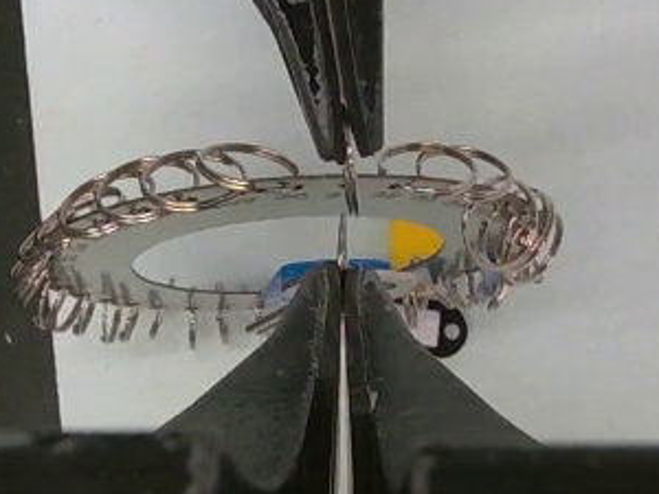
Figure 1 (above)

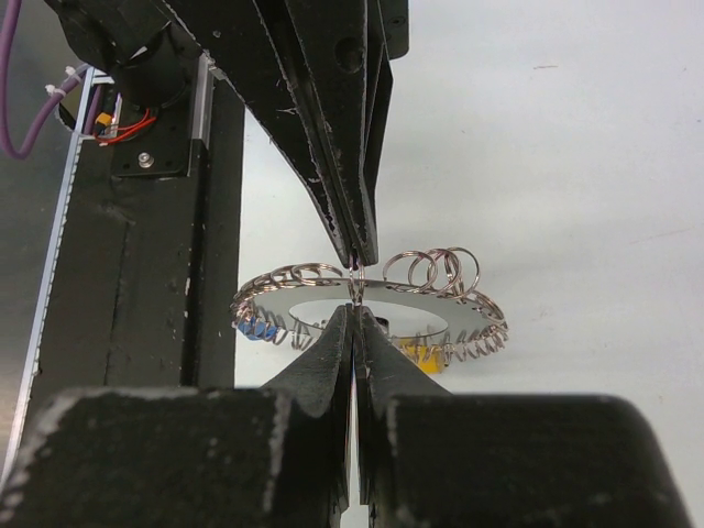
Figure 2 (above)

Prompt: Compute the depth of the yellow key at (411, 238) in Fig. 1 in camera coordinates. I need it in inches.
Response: 8.9

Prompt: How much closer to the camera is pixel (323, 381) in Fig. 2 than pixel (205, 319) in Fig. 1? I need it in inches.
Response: 9.5

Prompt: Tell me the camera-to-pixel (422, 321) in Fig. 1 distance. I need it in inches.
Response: 13.2

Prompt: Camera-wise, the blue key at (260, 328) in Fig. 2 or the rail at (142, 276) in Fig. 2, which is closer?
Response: blue key

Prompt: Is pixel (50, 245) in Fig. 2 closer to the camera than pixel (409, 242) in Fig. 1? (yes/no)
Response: No

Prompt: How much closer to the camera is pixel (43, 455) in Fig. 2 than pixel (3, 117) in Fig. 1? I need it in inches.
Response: 12.3

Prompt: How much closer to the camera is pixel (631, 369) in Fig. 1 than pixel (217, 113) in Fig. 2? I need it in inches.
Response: 4.0

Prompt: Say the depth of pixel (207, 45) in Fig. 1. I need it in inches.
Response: 14.0

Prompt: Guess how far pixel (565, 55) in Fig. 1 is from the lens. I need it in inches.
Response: 14.7

